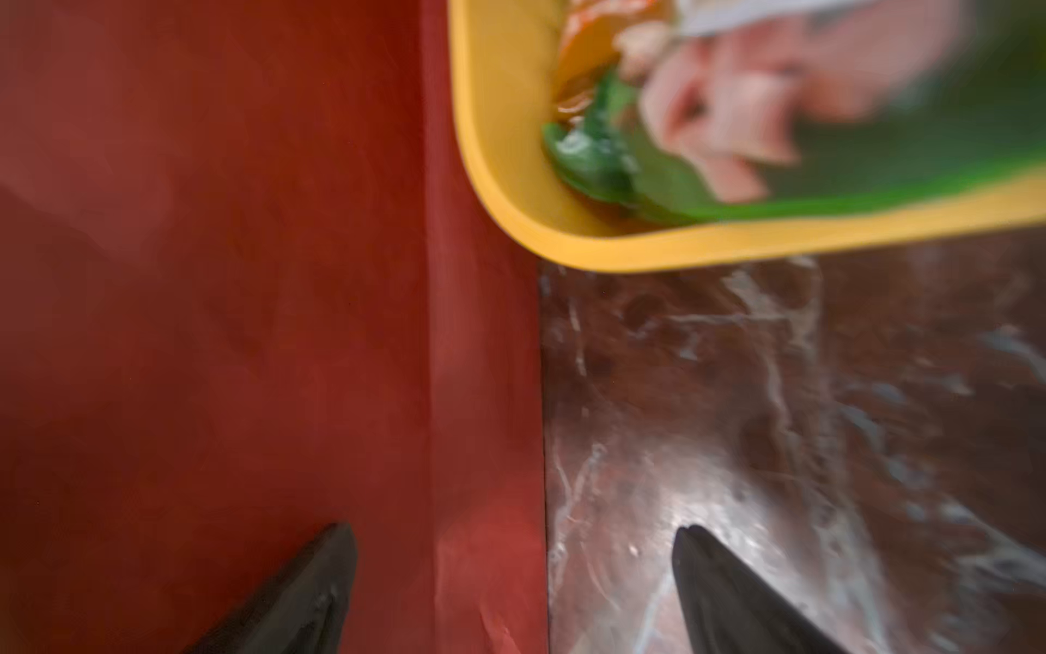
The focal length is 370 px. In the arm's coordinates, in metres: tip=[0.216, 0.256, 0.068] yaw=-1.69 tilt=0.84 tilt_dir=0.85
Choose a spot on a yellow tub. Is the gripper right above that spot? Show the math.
Yellow tub: pixel (503, 32)
Where the gripper would land: (621, 468)
Offset right in the image ≈ -0.011 m
Offset up in the image ≈ 0.130 m
Image right, in the arm's axes = (cos(yaw), sin(yaw)) = (cos(-1.69), sin(-1.69)) = (-0.119, -0.993)
Image up, in the arm's axes = (-sin(yaw), cos(yaw)) = (0.993, -0.119)
Move = offset right × image right + offset up × image up = -0.011 × (-0.119, -0.993) + 0.130 × (0.993, -0.119) = (0.130, -0.005) m
New position = tip + move = (0.216, 0.256) + (0.130, -0.005) = (0.346, 0.251) m
Length of the move = √(0.130² + (-0.005)²) = 0.130 m
Lined up (within 0.02 m)? 0.130 ≥ 0.02, so no
